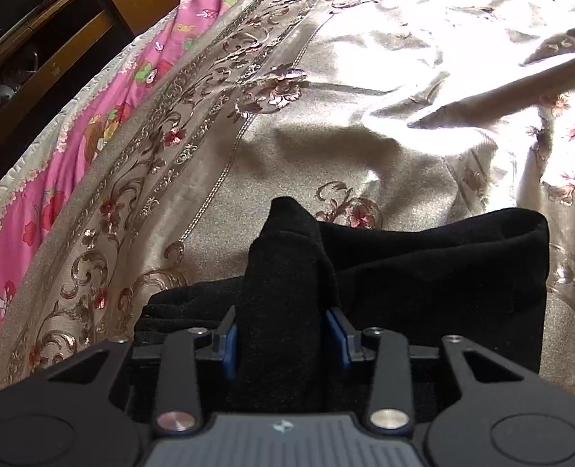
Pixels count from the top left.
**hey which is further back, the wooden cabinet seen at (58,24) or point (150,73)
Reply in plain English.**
My answer is the wooden cabinet seen at (58,24).

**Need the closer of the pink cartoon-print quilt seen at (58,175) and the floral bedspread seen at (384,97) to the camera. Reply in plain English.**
The floral bedspread, it seems.

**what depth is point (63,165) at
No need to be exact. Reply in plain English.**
Maybe 43 centimetres.

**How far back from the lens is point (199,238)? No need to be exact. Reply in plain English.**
Roughly 28 centimetres from the viewpoint.

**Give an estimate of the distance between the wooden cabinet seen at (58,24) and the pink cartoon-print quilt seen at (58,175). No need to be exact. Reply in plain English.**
Roughly 80 centimetres.

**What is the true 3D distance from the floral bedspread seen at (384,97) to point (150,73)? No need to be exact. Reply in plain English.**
roughly 38 centimetres

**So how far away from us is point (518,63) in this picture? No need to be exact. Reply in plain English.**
About 29 centimetres.

